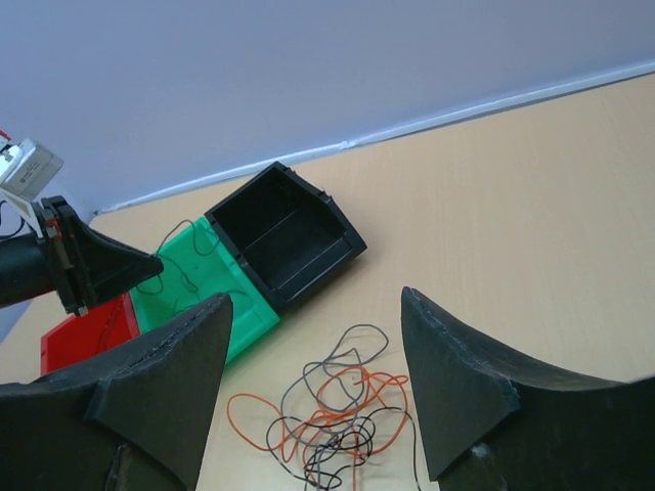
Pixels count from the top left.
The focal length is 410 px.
**Question:** From the camera's viewpoint, is the point at (355, 361) closer in than the point at (223, 104)?
**Answer:** yes

**Question:** Find which of the point at (260, 186) and the point at (52, 57) lies farther from the camera.
**Answer:** the point at (52, 57)

**Question:** Compute the norm of the vector from the point at (260, 186) to the point at (293, 77). Measure in inches. No need to be exact.
**Answer:** 7 inches

**Question:** I'm trying to figure out if the point at (411, 59) or the point at (9, 282) is closer to the camera. Which?
**Answer:** the point at (9, 282)

**Question:** Give the depth of the point at (293, 77) relative to the camera. Measure in inches. No need to be exact.
**Answer:** 23 inches

**Question:** If you measured straight from the point at (223, 104) to the point at (411, 59) with a ruler, what would you get? Measure in inches. No need to be exact.
**Answer:** 12 inches

**Question:** need distance the point at (9, 282) to the point at (355, 361)
Measure in inches. No need to be exact.
**Answer:** 12 inches

